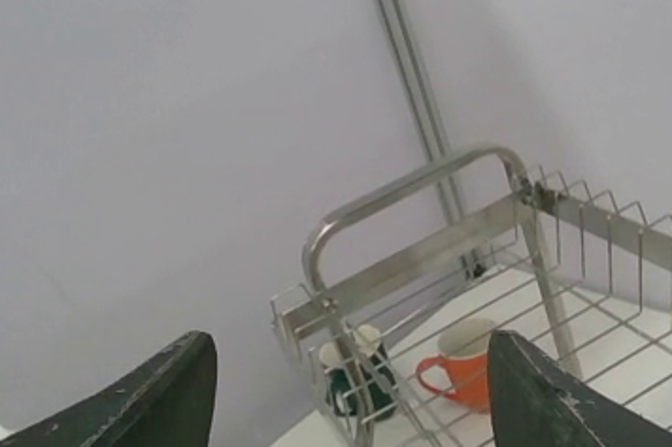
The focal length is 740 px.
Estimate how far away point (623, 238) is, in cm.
52.1
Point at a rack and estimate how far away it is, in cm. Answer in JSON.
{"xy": [576, 270], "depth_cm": 109.4}
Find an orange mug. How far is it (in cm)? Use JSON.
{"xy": [463, 346], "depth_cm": 92.6}
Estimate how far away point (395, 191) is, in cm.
56.6
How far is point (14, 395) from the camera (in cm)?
85.7
